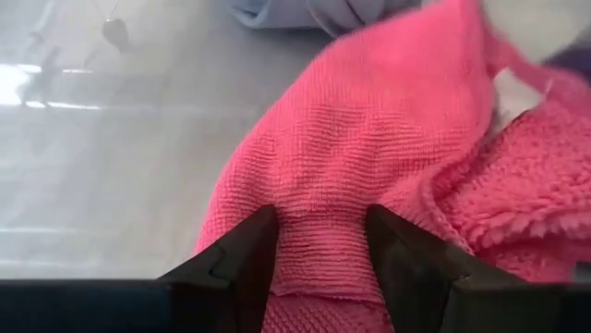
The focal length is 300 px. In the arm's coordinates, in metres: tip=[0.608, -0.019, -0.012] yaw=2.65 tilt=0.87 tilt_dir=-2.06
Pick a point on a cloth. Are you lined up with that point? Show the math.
Cloth: pixel (319, 254)
Where the gripper would land if lowered straight down: (325, 221)
Offset right in the picture ≈ -0.003 m
Offset up in the picture ≈ -0.014 m
Picture right, in the arm's axes = (cos(yaw), sin(yaw)) = (cos(2.65), sin(2.65)) = (-0.882, 0.472)
Picture up, in the arm's axes = (-sin(yaw), cos(yaw)) = (-0.472, -0.882)
Move = offset right × picture right + offset up × picture up = -0.003 × (-0.882, 0.472) + (-0.014) × (-0.472, -0.882) = (0.009, 0.011) m
Goal = tip + move = (0.608, -0.019) + (0.009, 0.011) = (0.617, -0.008) m
Length of the move = √(0.009² + 0.011²) = 0.014 m
Lined up (within 0.02 m)? 0.014 < 0.02, so yes
